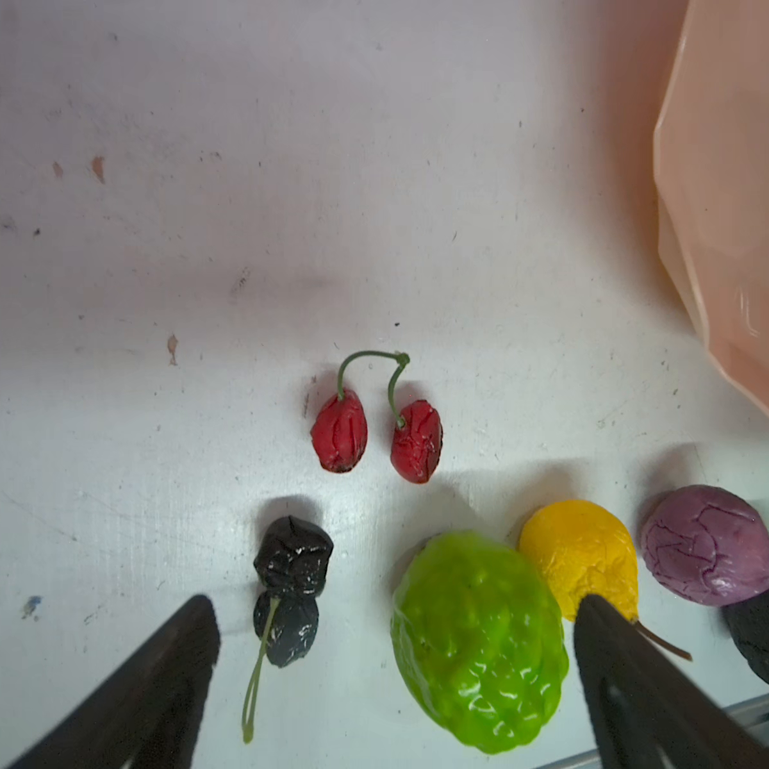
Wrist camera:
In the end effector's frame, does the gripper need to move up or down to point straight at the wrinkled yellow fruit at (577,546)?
Go down.
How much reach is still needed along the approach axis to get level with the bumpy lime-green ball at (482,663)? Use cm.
Estimated 3.6 cm.
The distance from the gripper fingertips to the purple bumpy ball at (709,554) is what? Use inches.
8.2 in.
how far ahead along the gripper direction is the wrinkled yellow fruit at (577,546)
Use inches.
3.3 in or so.
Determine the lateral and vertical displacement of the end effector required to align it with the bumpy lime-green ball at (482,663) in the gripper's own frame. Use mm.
It's 35 mm right and 72 mm down.
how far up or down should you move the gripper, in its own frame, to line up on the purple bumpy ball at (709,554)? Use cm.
Shift 8.6 cm down.
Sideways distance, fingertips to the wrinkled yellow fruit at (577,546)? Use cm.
It comes to 8.8 cm right.
